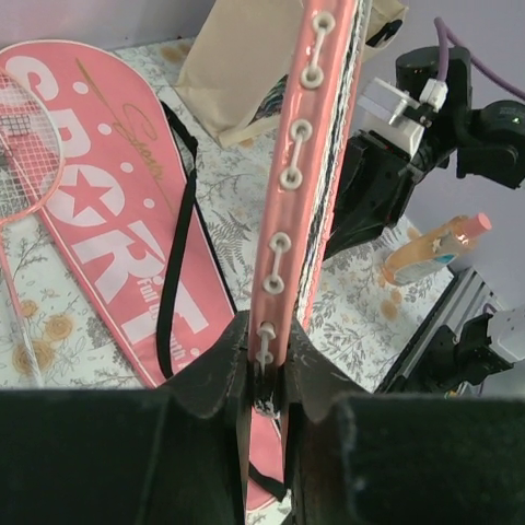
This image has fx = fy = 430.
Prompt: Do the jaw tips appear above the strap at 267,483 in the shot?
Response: yes

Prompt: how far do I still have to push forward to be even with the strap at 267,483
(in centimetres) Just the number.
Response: 4.7

